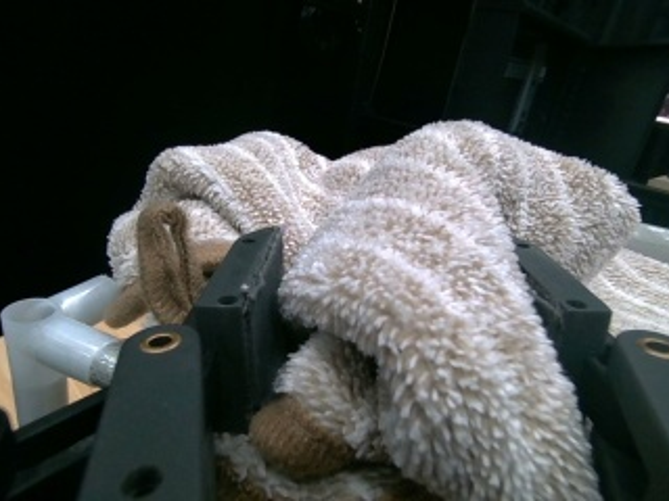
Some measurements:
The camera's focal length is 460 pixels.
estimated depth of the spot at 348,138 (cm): 153.2
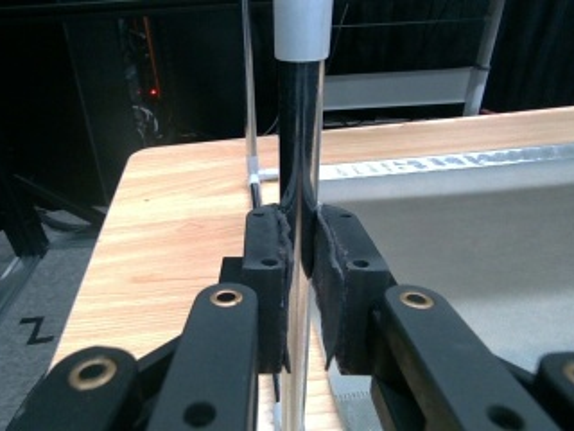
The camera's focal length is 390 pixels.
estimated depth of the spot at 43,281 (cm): 115.1
